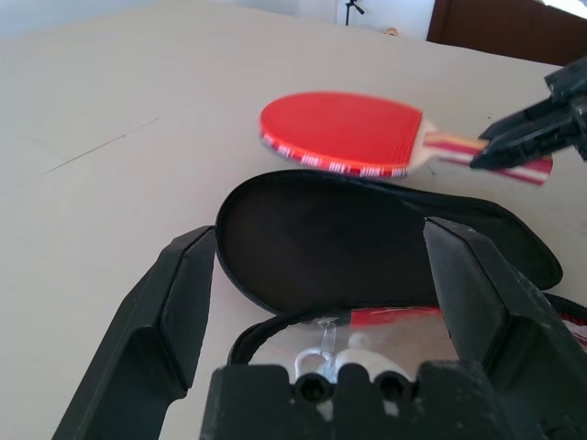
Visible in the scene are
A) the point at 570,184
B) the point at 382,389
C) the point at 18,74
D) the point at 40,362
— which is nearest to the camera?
the point at 382,389

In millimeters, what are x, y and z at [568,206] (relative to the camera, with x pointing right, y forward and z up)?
(282, 371, 15)

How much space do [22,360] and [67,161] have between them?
0.249m

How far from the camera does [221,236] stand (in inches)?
11.58

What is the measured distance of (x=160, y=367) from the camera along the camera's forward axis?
0.082 metres

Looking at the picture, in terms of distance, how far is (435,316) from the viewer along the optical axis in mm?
262

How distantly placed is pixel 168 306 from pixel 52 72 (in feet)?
2.251

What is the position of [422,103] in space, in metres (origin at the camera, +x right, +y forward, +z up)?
(0.192, 0.541, 0.177)

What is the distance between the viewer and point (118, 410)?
0.068 metres

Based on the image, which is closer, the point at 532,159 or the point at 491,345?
the point at 491,345

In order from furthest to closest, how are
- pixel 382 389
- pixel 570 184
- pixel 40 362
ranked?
pixel 570 184 → pixel 40 362 → pixel 382 389

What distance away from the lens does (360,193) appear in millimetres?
355

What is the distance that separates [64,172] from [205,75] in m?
0.299

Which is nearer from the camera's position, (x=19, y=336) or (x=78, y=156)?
(x=19, y=336)

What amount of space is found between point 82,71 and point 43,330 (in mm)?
513

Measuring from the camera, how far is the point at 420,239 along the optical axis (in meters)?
0.318

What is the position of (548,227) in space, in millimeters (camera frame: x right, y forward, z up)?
(246, 348, -6)

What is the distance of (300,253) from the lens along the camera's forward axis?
0.299 metres

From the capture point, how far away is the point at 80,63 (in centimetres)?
63.0

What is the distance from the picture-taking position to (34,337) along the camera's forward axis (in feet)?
0.826

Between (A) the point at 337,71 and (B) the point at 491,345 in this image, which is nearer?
(B) the point at 491,345

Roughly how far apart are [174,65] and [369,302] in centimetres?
55.9

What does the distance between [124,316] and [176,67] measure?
0.640 metres
